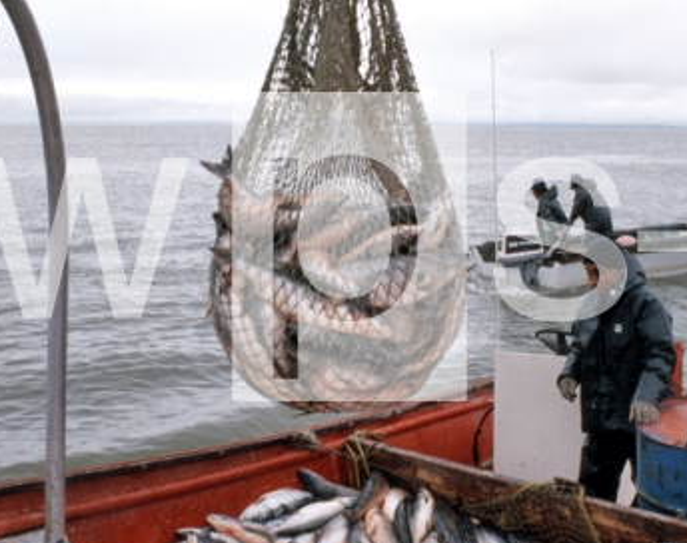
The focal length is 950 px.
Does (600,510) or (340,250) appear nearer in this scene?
(340,250)

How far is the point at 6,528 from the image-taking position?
4756 mm

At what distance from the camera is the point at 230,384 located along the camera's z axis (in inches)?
570

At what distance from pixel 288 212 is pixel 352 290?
440 mm

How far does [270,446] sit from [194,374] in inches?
354

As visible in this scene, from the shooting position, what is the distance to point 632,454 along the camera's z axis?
6.02 m

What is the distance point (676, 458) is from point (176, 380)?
10652mm

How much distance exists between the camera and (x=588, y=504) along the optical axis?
16.7 feet

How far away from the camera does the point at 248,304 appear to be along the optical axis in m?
4.09

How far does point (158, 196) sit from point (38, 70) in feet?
151

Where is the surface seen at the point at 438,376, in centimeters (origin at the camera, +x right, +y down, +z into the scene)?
(148, 162, 1479)

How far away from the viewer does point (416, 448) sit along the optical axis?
7112mm

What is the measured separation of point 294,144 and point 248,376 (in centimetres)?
109

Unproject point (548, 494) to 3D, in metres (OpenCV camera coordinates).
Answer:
(1.11, 1.21, 5.17)

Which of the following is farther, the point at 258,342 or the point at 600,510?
the point at 600,510

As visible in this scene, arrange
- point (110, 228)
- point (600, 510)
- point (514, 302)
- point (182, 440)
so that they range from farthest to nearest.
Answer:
point (110, 228) → point (514, 302) → point (182, 440) → point (600, 510)

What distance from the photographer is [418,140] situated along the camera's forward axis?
15.0 ft

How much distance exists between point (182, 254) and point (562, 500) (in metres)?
25.4

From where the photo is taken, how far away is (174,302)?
841 inches

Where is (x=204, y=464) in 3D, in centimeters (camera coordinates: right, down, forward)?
(-85, 118, 590)

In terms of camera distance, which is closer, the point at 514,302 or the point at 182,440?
the point at 182,440

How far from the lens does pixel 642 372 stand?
18.8 feet

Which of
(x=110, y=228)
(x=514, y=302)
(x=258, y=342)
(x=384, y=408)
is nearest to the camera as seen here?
(x=258, y=342)
